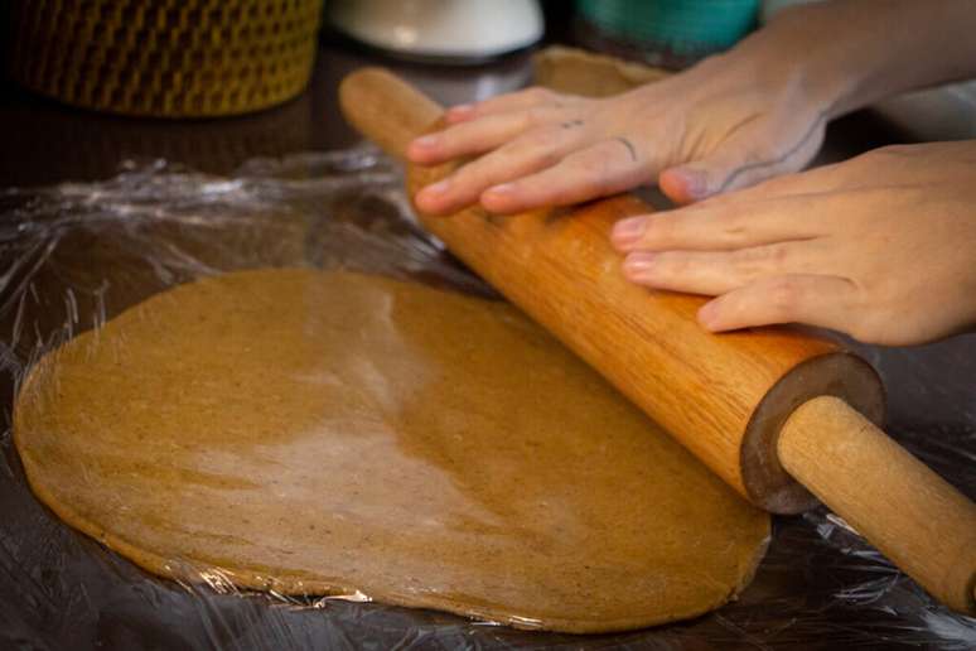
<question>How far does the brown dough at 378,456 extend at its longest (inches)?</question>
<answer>Approx. 11.0 inches</answer>
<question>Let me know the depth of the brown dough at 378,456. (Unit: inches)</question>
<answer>Approx. 26.6 inches</answer>
